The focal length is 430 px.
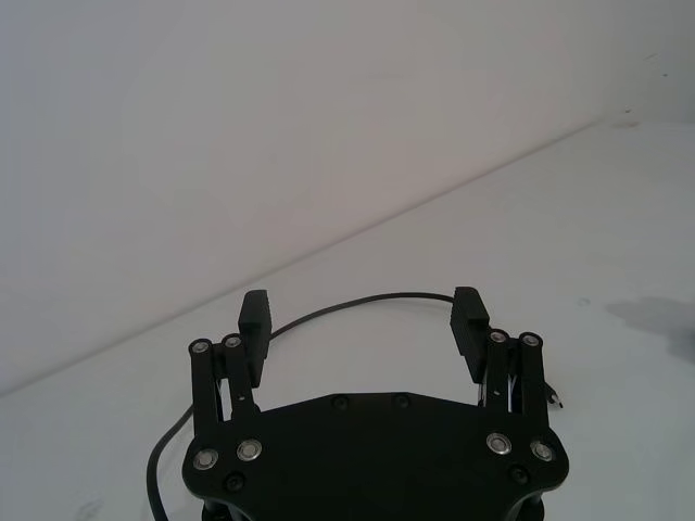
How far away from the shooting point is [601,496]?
8.83 inches

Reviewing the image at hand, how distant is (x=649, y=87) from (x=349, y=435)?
2.960 ft

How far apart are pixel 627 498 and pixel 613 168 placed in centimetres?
43.4

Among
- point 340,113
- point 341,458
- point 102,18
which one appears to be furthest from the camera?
point 340,113

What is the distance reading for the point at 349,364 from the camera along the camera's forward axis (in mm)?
341

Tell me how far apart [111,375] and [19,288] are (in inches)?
4.31

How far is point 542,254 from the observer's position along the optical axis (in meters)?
0.414

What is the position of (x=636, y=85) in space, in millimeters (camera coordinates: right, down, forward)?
(493, -289, 725)

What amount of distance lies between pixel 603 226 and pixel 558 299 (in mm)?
125

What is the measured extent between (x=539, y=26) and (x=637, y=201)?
0.277 meters

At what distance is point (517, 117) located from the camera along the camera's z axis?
2.021ft

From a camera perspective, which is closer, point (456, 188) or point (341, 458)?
point (341, 458)

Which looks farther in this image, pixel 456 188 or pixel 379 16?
pixel 456 188

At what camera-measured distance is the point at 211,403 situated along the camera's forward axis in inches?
5.01

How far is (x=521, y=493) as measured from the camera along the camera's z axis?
0.095m

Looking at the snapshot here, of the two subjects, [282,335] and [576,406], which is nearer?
[576,406]

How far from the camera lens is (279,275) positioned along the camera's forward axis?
48.0 cm

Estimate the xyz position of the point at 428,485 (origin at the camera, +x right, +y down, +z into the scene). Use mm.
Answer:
(18, 53, 96)

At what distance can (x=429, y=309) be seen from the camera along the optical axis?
1.274 feet

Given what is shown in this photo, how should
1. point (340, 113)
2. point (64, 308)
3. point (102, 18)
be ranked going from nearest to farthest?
point (102, 18)
point (64, 308)
point (340, 113)

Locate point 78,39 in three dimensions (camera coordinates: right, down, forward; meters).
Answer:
(-0.206, -0.163, 0.323)

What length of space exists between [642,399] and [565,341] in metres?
0.065

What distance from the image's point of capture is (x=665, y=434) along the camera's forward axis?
24.1 centimetres
